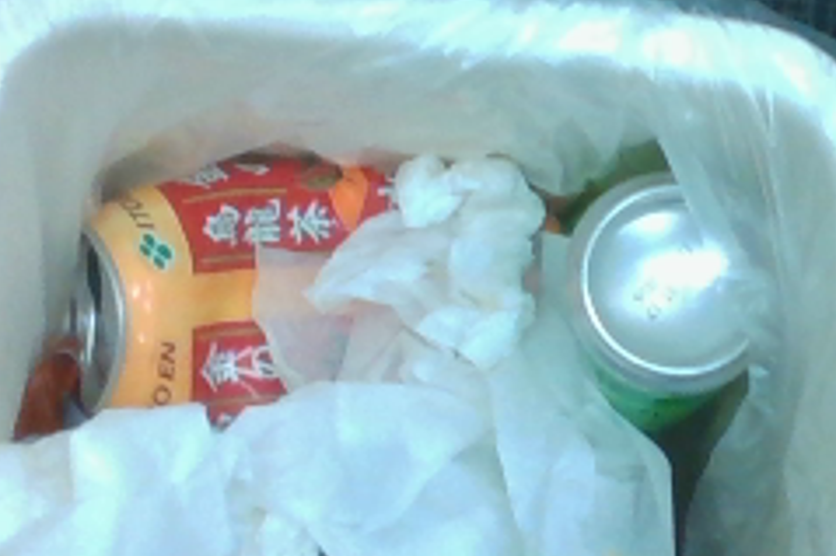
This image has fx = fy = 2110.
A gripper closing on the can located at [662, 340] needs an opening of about 0.041 m.
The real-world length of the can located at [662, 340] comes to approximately 0.062 m.
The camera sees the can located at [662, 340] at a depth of 0.550 m.
